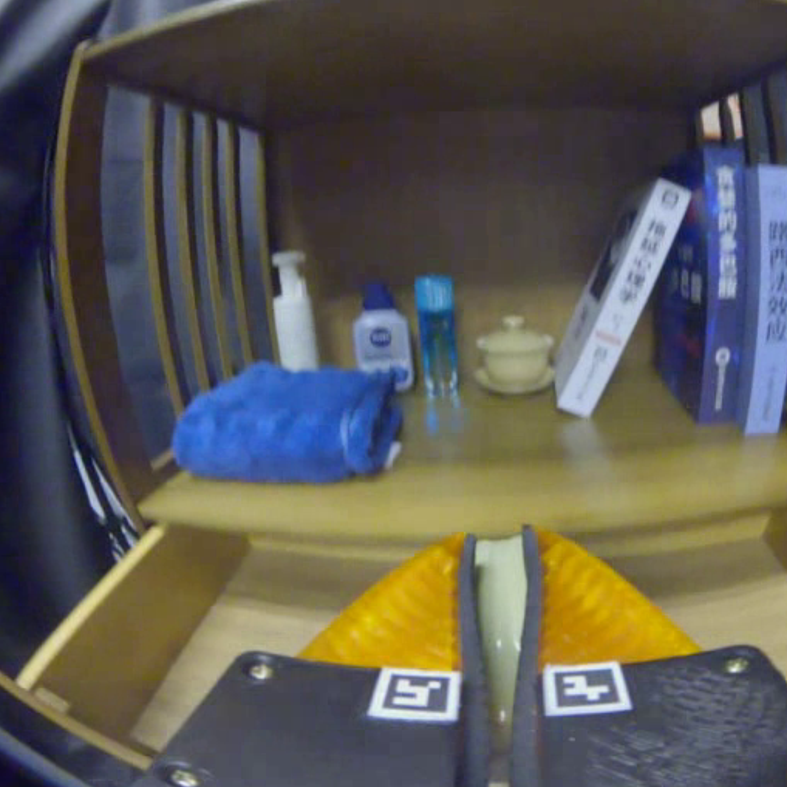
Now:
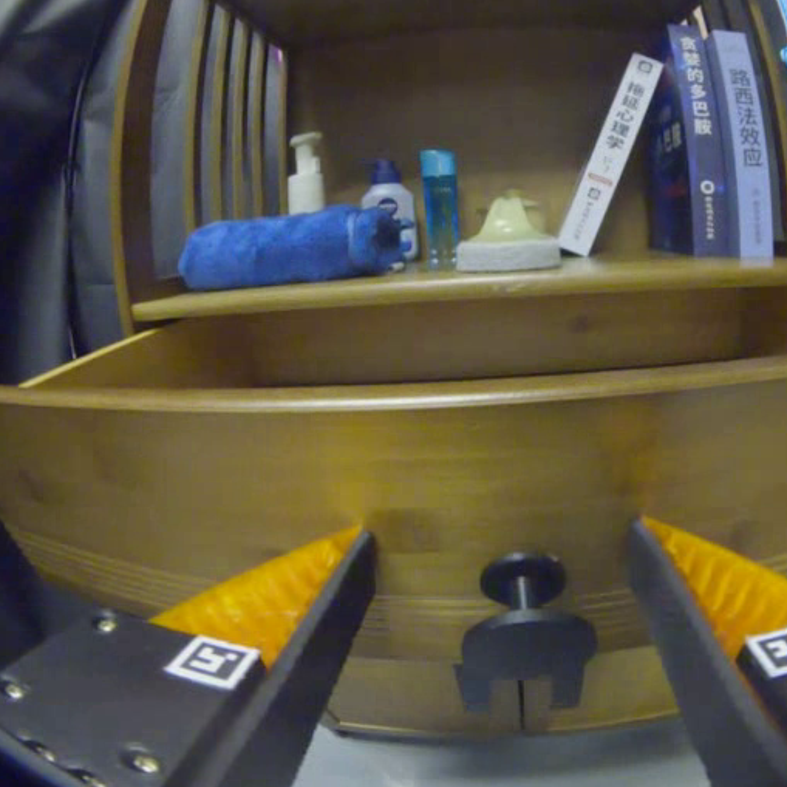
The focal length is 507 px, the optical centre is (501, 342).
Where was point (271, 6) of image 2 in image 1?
[244, 92]
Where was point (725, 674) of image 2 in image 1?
on the gripper
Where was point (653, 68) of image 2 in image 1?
[679, 200]
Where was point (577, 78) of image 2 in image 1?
[589, 173]
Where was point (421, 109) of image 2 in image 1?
[413, 203]
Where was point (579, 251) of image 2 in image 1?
[580, 412]
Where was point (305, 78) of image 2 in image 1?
[284, 165]
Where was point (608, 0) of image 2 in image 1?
[633, 86]
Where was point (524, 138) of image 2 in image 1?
[527, 244]
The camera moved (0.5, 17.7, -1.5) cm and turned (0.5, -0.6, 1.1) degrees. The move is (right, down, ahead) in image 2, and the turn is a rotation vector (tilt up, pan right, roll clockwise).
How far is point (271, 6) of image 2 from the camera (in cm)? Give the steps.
Same point in image 1: (244, 92)
Lens distortion: too large to triangulate
Depth ≈ 41.0 cm
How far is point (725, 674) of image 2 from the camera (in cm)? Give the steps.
Same point in image 1: it moves with the camera, so can't triangulate
Depth ≈ 6.4 cm
